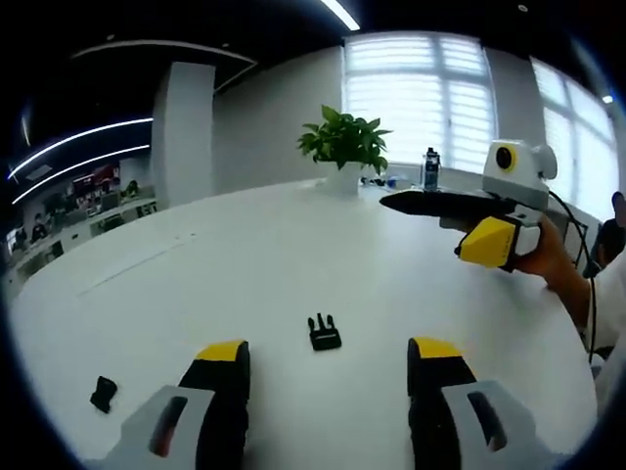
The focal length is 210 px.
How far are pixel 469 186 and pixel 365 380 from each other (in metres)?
2.300

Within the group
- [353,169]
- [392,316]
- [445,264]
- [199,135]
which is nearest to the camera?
[392,316]

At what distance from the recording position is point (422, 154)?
182.7 cm

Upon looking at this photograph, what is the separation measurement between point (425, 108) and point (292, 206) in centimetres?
207.1

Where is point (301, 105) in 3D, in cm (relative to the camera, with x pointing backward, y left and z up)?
(-215.5, 25.7, 177.4)

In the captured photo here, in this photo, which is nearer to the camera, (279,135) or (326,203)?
(326,203)

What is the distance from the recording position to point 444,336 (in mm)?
124

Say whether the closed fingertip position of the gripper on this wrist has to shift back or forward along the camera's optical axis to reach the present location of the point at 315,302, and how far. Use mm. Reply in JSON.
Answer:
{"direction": "forward", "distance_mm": 47}

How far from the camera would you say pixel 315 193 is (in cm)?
74.9

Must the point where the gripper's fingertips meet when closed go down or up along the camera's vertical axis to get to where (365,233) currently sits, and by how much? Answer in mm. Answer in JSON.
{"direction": "up", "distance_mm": 73}

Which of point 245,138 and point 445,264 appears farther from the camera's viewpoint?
point 245,138

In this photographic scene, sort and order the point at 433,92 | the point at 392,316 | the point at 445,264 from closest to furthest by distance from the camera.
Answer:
1. the point at 392,316
2. the point at 445,264
3. the point at 433,92

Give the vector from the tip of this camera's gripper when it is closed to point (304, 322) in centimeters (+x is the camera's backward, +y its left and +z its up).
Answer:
(-2.4, 1.1, -0.6)

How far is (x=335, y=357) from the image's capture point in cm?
11.8

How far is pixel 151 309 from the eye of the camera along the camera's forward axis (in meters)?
0.143

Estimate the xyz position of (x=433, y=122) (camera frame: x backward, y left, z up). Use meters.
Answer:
(-1.637, -1.151, 1.283)

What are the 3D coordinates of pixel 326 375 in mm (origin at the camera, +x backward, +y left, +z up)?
(-105, -2, -75)

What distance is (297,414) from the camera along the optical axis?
80mm

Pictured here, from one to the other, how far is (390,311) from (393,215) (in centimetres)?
33.4

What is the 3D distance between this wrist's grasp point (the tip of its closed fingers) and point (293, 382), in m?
0.038

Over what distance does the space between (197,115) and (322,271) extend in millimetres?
2870

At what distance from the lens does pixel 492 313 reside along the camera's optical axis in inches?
5.28

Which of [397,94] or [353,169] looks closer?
[353,169]

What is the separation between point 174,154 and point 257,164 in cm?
124.7

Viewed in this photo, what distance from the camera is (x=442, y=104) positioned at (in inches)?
59.06

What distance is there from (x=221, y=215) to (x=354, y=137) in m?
0.566

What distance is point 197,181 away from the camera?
87.24 inches
